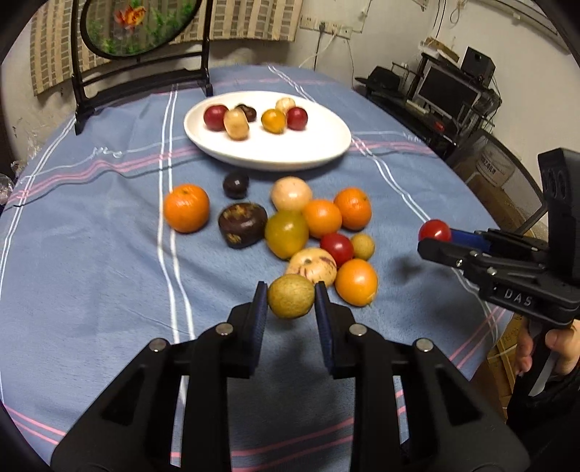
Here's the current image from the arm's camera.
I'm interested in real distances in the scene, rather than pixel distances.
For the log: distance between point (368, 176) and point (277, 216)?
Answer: 181 mm
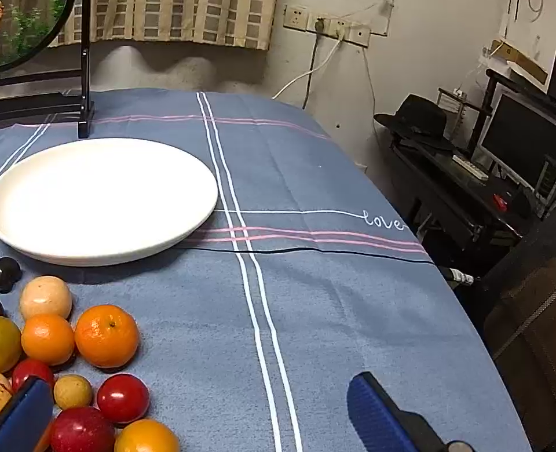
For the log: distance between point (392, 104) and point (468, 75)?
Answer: 434 mm
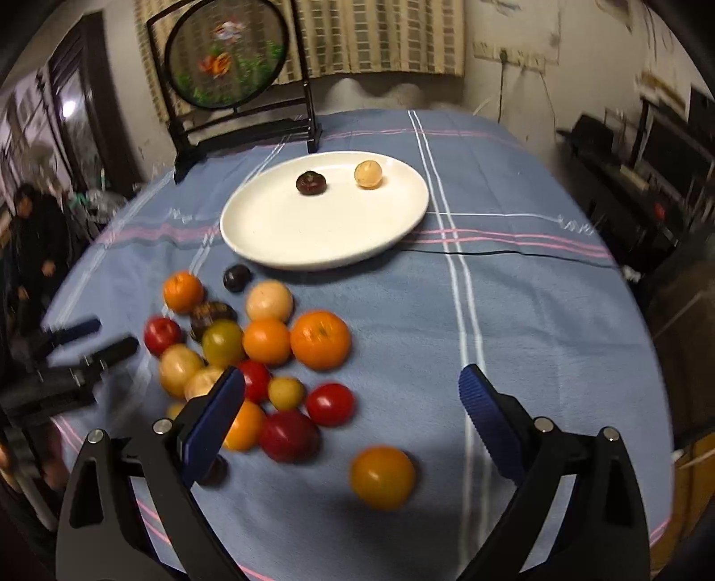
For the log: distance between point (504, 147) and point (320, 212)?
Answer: 393 mm
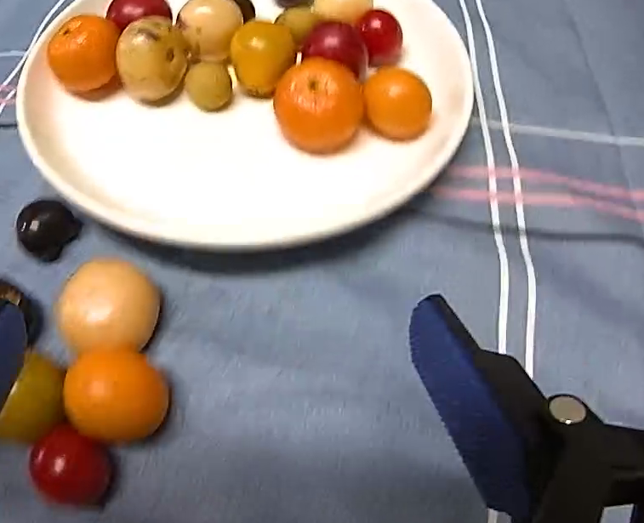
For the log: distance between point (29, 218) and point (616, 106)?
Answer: 347 mm
